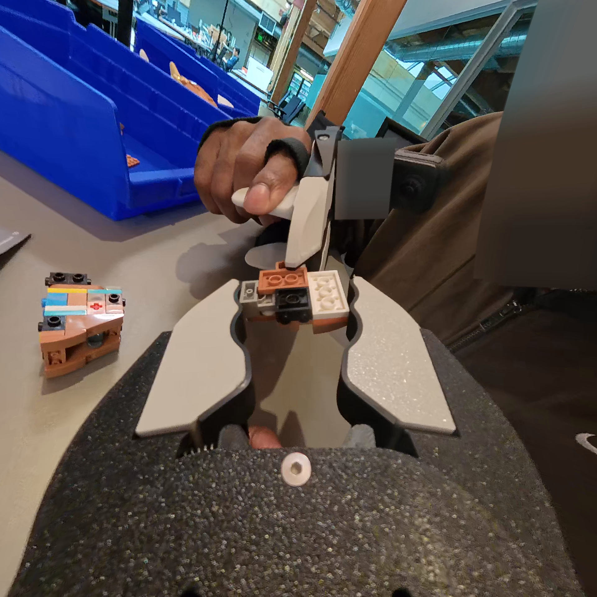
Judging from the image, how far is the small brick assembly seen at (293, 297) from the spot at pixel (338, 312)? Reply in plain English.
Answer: ~2 cm
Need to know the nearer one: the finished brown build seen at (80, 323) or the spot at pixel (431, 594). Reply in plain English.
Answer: The spot at pixel (431, 594) is nearer the lens.
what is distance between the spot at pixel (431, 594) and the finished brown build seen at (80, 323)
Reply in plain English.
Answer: The distance is about 16 cm.
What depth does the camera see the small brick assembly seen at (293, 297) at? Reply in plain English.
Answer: It's 11 cm away.
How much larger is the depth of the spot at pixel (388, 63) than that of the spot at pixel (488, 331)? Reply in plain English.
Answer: 396 cm behind.
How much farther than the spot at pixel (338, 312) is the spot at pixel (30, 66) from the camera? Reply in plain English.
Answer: It's 7 cm deeper.
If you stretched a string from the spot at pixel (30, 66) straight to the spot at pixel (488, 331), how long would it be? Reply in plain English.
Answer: Around 40 cm.
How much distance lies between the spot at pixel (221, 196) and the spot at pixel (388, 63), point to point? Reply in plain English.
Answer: About 576 cm apart.
